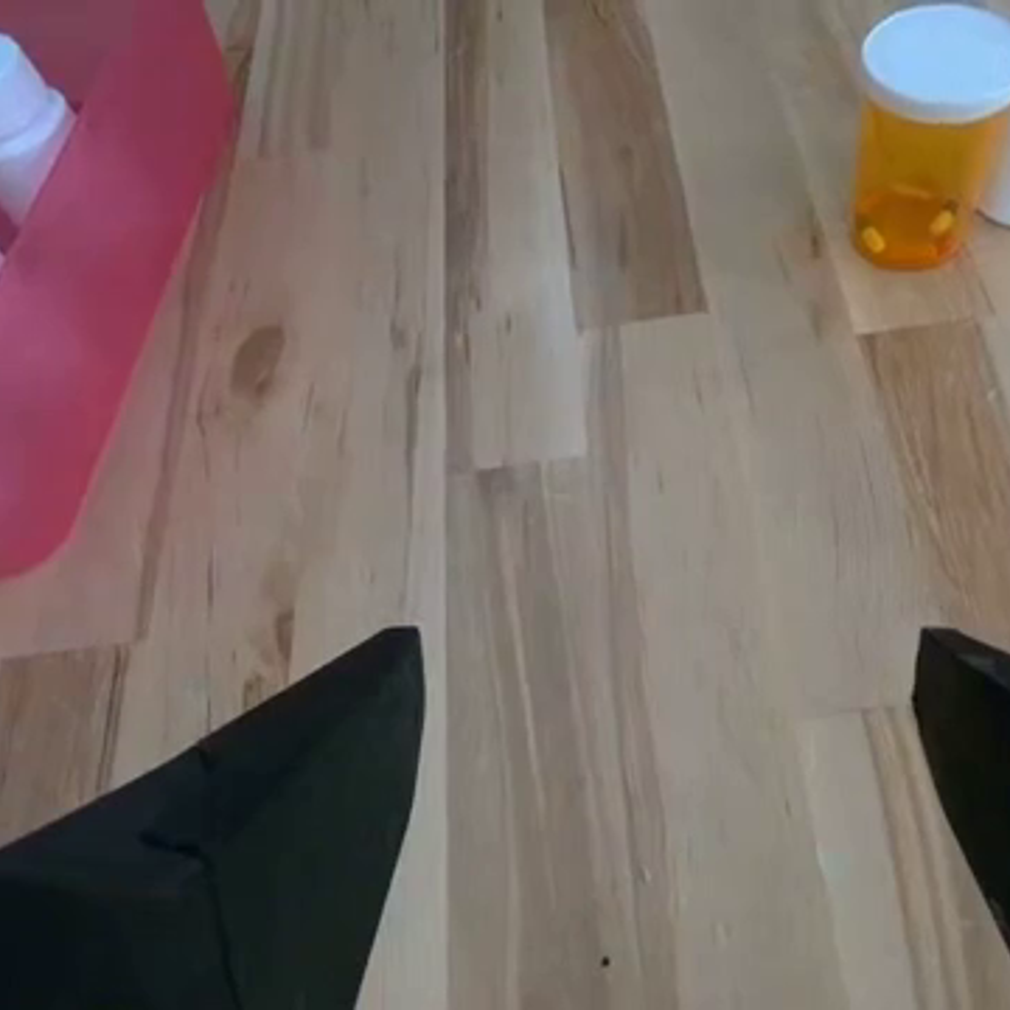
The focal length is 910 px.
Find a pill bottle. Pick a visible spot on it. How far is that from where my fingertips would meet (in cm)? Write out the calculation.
Where the fingertips would meet: at (680, 663), depth ≈ 10.9 cm
Pill bottle: at (946, 54), depth ≈ 25.1 cm
Ahead = object depth − fingertip depth = 25.1 − 10.9 = 14.2 cm
Right of the fingertips ≈ 8.8 cm
Down from the fingertips ≈ -14.5 cm
Total distance = √(ahead² + right² + down²) = √(14.2² + 8.8² + (-14.5)²) = 22.1 cm
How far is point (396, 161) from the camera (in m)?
0.359
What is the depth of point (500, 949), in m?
0.208
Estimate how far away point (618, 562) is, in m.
0.256
